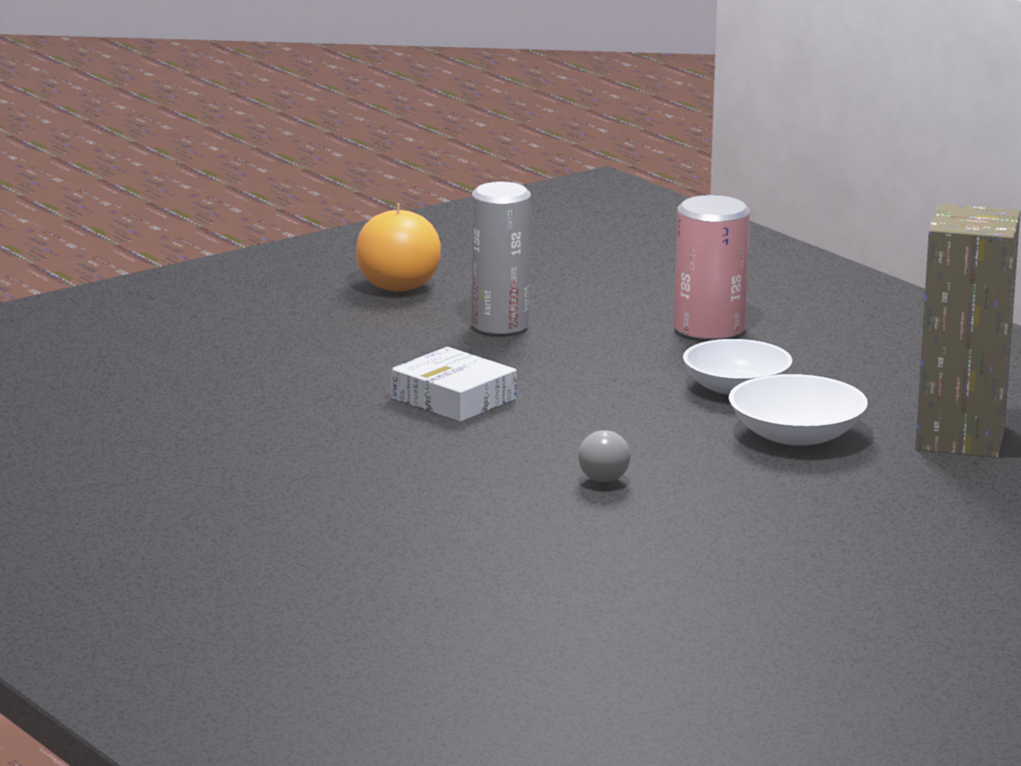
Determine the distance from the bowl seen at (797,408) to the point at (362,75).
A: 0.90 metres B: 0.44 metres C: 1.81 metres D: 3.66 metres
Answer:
D
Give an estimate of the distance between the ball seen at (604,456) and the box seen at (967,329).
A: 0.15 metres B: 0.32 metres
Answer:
B
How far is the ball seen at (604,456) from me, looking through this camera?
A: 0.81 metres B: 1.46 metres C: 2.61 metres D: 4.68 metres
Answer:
C
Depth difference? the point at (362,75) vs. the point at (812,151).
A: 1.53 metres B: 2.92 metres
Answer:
B
